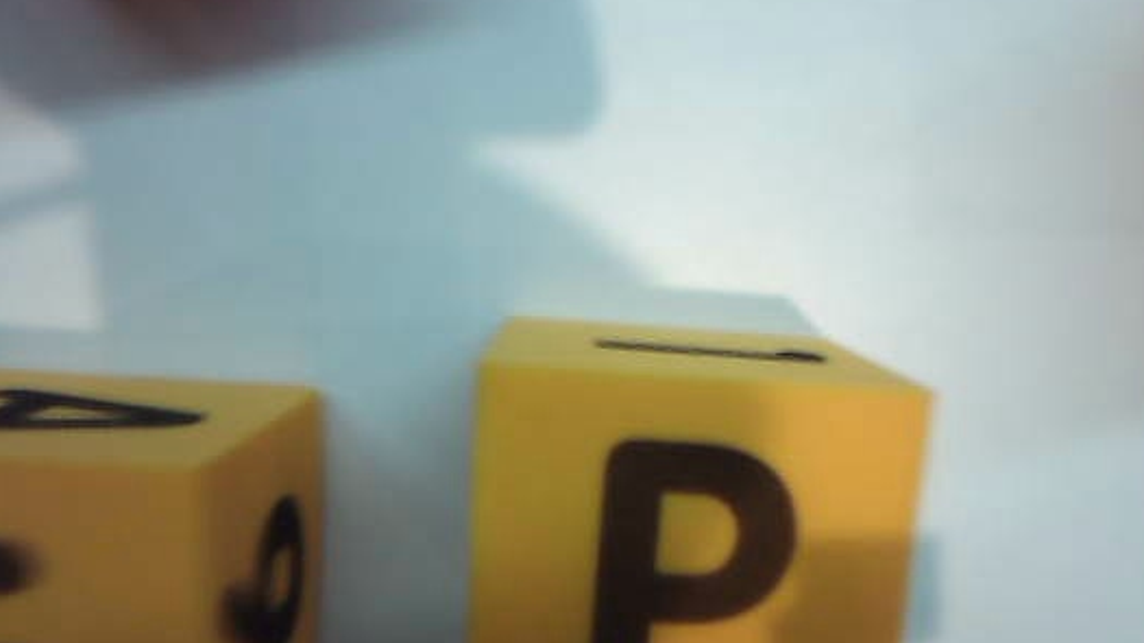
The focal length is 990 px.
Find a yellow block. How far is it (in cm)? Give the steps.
Position in the image: (694, 498)
Opposite edges: (473, 555), (906, 579)
Size in the image = √((906 - 473)² + (579 - 555)²) = 434 px
Physical size ≈ 4.8 cm
Distance = focal length · physical size / size in the image = 990 · 4.8 / 434 = 10.9 cm
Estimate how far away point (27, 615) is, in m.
0.104
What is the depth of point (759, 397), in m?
0.106
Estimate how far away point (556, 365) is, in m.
0.105
